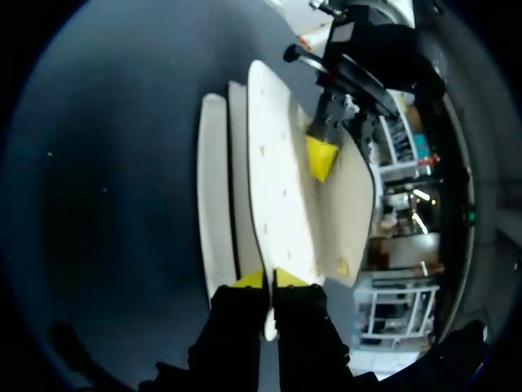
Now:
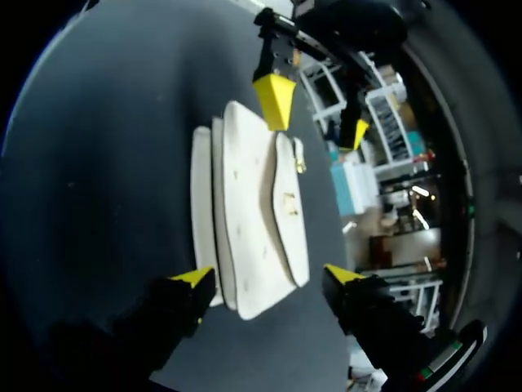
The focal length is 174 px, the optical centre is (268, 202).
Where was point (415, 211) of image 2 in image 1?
[415, 215]
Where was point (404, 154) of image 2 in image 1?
[409, 156]
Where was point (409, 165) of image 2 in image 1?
[413, 168]
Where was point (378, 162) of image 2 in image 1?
[382, 162]
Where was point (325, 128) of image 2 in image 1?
hidden
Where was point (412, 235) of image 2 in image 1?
[410, 239]
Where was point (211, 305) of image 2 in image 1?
hidden
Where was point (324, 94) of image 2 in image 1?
hidden
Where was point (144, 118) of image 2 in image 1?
[148, 80]
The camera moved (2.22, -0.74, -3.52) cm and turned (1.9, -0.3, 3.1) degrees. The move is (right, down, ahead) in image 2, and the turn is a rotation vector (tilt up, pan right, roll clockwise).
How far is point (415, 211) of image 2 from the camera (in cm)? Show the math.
In image 1: (415, 215)
Lens distortion: too large to triangulate
Depth ~ 271.5 cm
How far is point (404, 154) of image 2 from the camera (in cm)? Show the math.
In image 1: (409, 156)
Lens distortion: too large to triangulate
Depth ~ 186.1 cm
